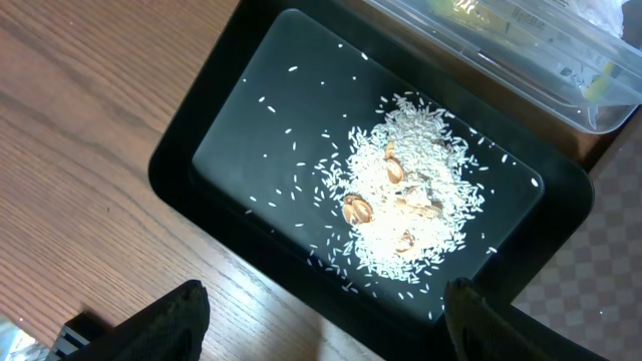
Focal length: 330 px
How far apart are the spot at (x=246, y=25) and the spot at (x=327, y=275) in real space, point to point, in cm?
About 20.7 cm
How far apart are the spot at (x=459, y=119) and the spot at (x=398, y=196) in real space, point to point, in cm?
About 7.4 cm
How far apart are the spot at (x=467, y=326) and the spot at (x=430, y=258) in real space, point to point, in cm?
About 19.0 cm
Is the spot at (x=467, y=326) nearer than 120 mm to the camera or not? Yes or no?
Yes
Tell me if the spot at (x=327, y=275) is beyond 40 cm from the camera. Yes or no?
No
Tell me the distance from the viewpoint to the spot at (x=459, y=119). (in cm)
About 24.8 cm
